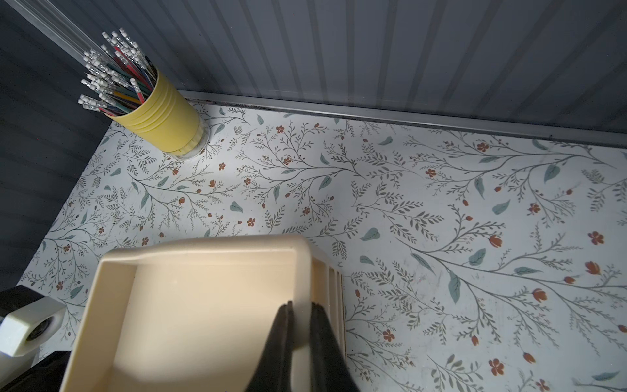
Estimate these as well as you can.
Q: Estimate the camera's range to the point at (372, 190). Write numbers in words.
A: Three hundred eighty-one millimetres.
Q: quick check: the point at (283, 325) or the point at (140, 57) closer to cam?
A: The point at (283, 325).
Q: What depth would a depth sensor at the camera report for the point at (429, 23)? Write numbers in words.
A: Two hundred ninety millimetres.
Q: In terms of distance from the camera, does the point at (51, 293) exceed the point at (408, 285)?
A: Yes.
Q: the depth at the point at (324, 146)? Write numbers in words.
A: Four hundred thirty millimetres.
